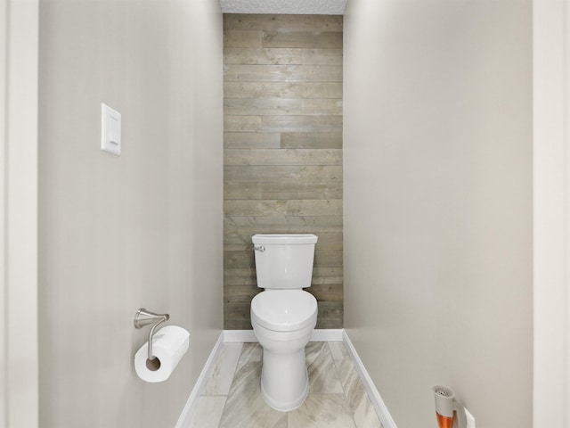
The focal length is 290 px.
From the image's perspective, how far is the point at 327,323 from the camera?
2.18 m

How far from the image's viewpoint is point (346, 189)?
2.10 m

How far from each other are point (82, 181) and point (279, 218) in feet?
5.13

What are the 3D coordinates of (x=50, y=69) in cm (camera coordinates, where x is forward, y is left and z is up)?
(55, 45, 28)

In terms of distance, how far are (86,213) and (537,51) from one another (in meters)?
0.98

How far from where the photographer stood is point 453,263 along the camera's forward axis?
0.82 metres

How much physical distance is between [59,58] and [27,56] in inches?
6.6

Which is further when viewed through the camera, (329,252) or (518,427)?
(329,252)

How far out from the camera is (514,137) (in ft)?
1.99

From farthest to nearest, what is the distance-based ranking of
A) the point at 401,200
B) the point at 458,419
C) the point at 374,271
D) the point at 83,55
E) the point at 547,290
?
the point at 374,271 > the point at 401,200 > the point at 458,419 > the point at 83,55 > the point at 547,290

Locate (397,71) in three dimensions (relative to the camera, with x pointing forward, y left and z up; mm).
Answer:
(1208, -475, 599)

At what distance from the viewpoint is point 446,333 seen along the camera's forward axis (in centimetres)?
85

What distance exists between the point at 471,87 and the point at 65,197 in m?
0.99

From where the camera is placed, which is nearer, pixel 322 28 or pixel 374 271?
pixel 374 271

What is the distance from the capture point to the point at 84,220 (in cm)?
65

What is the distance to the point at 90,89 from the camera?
0.67m

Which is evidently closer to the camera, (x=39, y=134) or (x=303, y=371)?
(x=39, y=134)

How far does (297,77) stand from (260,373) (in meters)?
2.05

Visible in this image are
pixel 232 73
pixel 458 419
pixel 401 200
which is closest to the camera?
pixel 458 419

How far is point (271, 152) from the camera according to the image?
2148 millimetres

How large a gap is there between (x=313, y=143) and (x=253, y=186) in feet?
1.83

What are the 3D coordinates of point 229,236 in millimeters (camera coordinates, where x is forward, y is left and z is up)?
(2146, 417, -170)

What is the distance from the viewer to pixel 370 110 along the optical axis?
1574 millimetres
